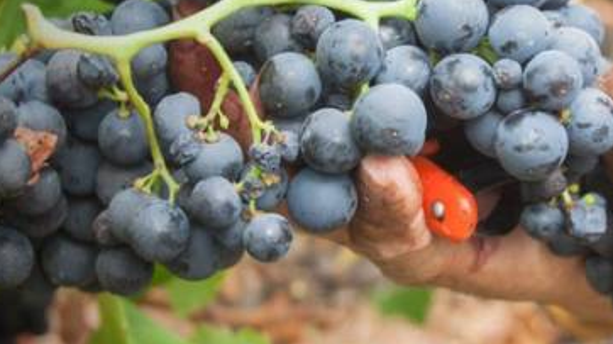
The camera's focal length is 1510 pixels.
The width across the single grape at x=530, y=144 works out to 1.5 centimetres.
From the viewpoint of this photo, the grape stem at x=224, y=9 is 32.6 centimetres away.
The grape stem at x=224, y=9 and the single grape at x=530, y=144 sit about 7.2 centimetres from each other.
